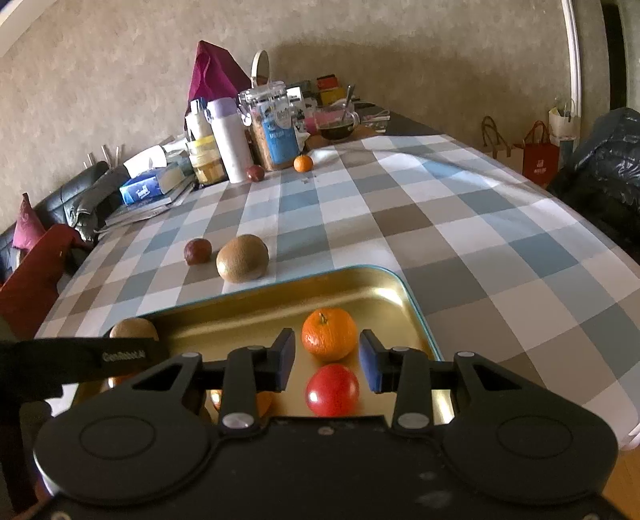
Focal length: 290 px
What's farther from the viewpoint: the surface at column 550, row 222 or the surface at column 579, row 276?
the surface at column 550, row 222
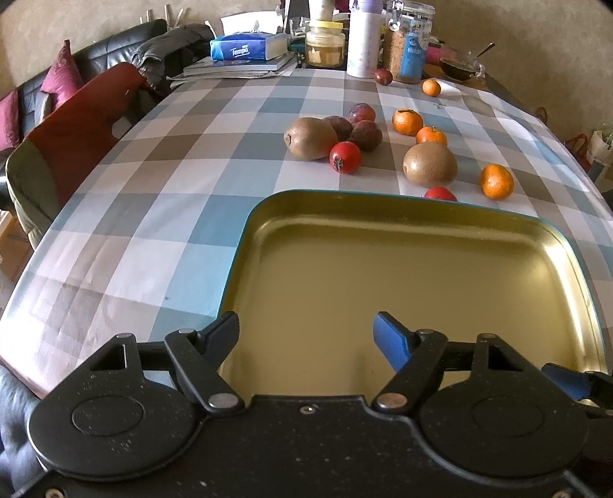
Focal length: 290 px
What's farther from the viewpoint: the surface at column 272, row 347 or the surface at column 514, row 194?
the surface at column 514, row 194
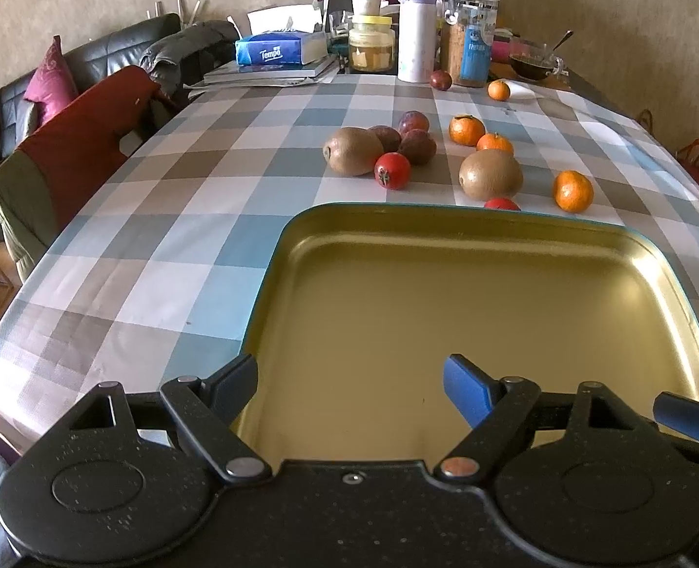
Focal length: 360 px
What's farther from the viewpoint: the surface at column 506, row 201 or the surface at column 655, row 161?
the surface at column 655, row 161
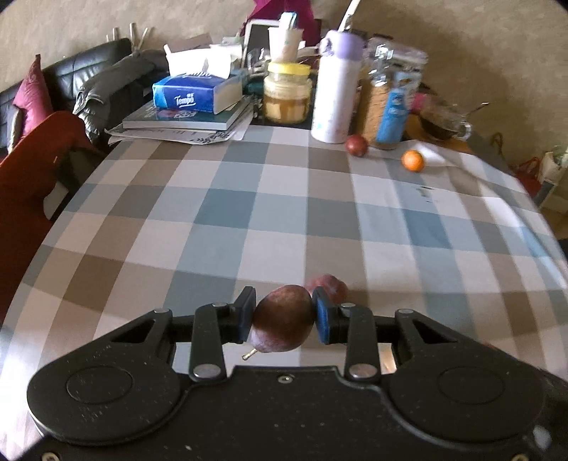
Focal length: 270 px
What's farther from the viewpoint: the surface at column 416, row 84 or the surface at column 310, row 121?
the surface at column 310, row 121
